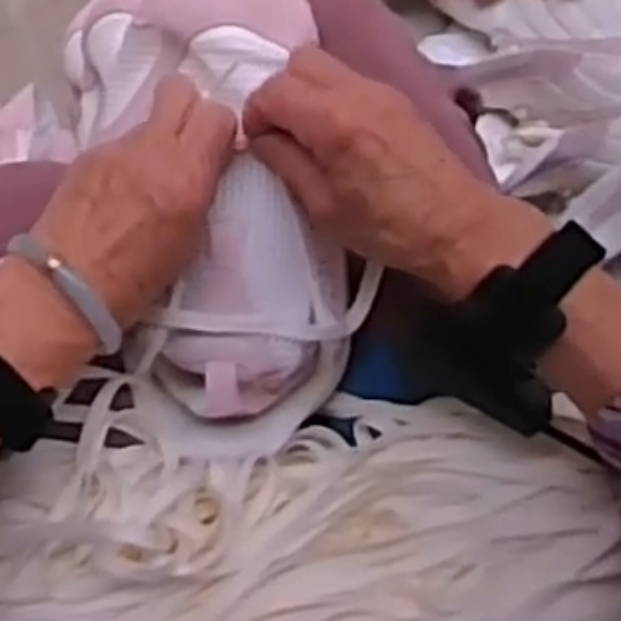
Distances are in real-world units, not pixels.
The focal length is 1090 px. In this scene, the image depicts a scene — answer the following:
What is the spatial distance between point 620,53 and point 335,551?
0.487 m

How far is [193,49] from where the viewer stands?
0.521 m

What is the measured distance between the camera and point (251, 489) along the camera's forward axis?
1.786ft

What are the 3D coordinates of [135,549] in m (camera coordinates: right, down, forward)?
(-0.079, 0.105, 0.498)

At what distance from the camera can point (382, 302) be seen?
1.806 feet

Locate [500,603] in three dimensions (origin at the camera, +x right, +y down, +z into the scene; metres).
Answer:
(0.084, 0.130, 0.522)

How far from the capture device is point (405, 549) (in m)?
0.535

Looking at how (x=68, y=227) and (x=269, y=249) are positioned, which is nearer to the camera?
(x=68, y=227)

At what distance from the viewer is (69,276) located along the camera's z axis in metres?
0.456

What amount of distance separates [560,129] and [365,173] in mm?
425

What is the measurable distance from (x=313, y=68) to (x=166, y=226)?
0.103 metres

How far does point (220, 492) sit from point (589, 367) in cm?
18.6

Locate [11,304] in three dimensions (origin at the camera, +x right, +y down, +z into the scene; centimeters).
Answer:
(-12.6, -0.2, 45.6)

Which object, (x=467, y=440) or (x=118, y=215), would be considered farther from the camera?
(x=467, y=440)

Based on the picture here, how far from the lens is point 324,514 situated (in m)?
0.532

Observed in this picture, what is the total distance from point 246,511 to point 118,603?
78 mm

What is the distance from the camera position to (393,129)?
46.2cm

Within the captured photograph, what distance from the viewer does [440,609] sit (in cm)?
51.3

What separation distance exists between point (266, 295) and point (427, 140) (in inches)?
4.24

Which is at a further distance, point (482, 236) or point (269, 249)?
point (269, 249)

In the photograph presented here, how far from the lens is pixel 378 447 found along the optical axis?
552mm
